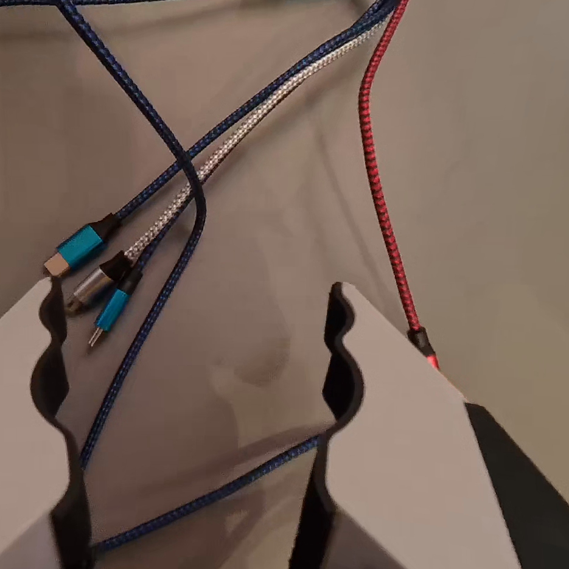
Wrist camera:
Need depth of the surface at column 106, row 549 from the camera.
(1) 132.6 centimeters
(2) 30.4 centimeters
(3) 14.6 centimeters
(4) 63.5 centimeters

(3)

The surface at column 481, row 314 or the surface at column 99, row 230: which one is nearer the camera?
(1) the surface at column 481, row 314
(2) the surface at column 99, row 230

(2)

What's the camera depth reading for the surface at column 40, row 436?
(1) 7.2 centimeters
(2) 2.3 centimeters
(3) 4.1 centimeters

(1)

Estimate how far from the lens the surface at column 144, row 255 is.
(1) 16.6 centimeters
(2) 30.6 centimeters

(1)

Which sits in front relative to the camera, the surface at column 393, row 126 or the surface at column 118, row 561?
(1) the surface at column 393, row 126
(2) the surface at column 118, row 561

(2)

